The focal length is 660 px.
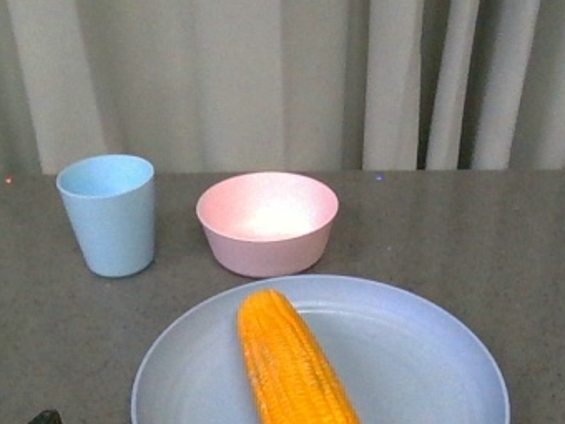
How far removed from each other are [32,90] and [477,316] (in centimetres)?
49.0

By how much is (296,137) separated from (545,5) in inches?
10.99

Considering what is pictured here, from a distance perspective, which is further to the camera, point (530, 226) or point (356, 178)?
point (356, 178)

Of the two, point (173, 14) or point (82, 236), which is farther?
point (173, 14)

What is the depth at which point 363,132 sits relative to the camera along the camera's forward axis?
74.3 centimetres

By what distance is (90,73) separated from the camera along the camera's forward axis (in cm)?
68.2

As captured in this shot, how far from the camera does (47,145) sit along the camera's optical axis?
2.361ft

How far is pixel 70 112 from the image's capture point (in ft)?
2.298

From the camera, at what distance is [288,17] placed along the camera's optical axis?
0.664 meters

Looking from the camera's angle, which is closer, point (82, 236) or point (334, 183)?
point (82, 236)

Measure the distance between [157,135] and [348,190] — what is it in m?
0.219

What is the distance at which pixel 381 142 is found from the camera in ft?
2.380

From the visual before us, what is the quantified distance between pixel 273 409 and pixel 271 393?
12 millimetres

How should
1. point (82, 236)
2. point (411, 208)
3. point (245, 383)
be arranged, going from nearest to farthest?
point (245, 383) < point (82, 236) < point (411, 208)

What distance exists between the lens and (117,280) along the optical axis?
1.824ft

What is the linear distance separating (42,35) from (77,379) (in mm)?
370

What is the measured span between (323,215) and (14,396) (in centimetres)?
28.9

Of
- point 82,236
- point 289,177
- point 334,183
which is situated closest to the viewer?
point 82,236

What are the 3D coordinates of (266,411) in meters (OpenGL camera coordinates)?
(-0.009, -0.113, -0.365)

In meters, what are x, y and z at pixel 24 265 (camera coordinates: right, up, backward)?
(-0.227, -0.047, -0.580)

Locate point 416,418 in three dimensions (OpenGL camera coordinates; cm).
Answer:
(8.3, -12.8, -40.2)

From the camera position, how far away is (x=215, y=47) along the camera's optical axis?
67.3 cm

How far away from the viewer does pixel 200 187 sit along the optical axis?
71.4 cm
